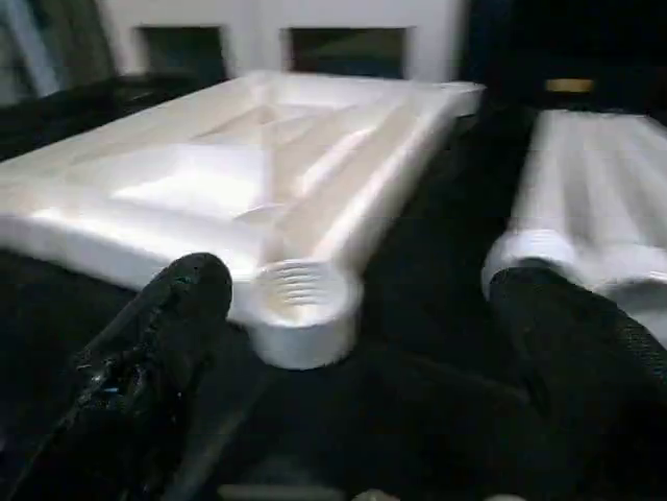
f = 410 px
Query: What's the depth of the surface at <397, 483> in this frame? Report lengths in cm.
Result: 18 centimeters
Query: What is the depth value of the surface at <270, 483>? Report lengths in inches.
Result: 7 inches
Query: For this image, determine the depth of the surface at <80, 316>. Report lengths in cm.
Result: 27 centimeters
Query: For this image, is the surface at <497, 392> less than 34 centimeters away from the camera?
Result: yes
